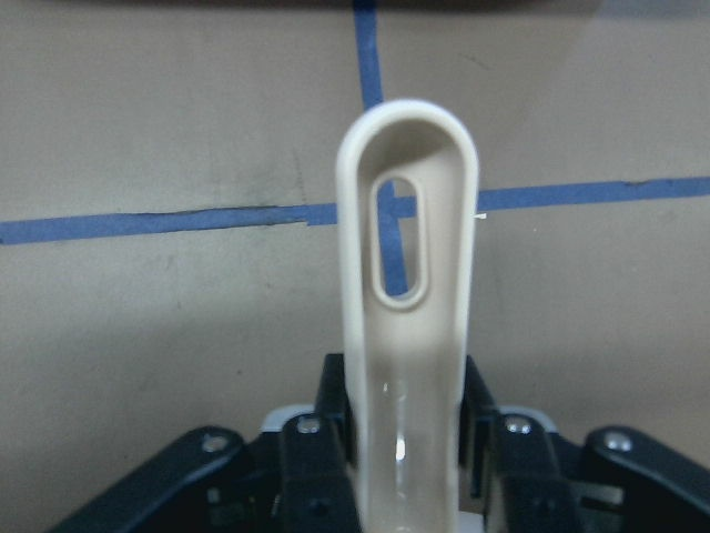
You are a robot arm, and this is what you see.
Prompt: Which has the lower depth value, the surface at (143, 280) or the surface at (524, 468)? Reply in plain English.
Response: The surface at (524, 468) sits closer.

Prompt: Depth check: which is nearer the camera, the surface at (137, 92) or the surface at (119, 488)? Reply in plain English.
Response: Going with the surface at (119, 488).

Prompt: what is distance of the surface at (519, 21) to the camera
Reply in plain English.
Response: That's 26.8 centimeters.

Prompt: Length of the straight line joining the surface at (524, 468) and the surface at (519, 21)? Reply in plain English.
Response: Roughly 24.6 centimeters.

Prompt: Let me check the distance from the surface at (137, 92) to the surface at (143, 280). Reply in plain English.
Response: My estimate is 9.0 centimeters.

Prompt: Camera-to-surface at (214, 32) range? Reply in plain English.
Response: Depth: 25.2 centimeters.

